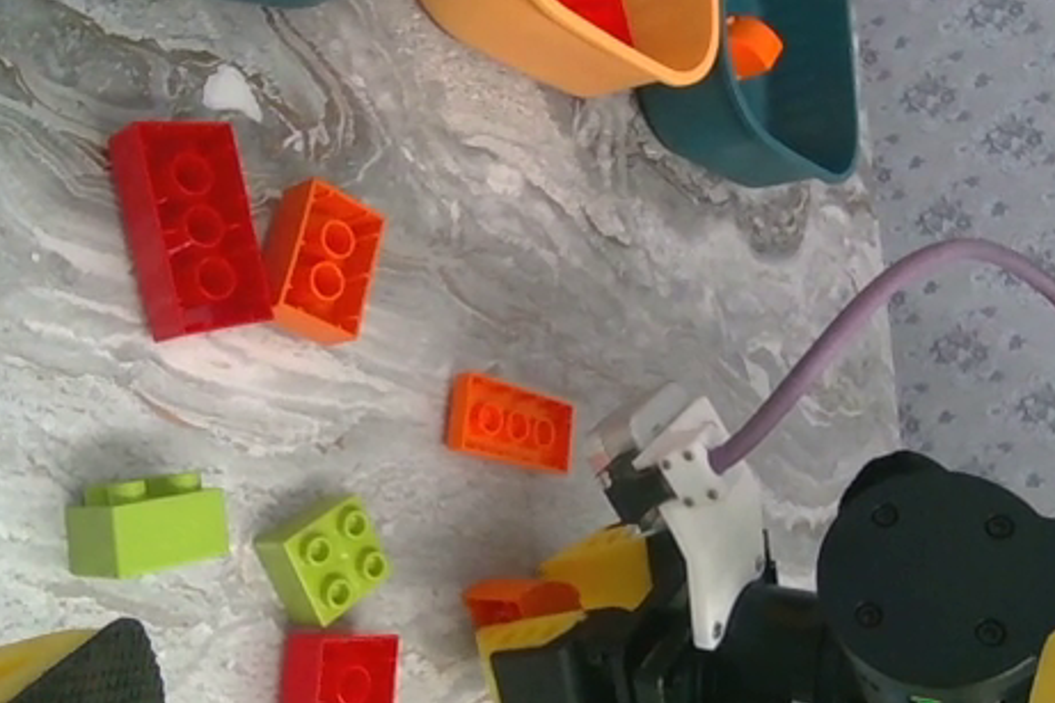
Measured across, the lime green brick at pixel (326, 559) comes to 3.6 cm.
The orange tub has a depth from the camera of 35.7 cm.
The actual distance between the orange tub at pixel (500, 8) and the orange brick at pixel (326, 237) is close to 12.0 cm.
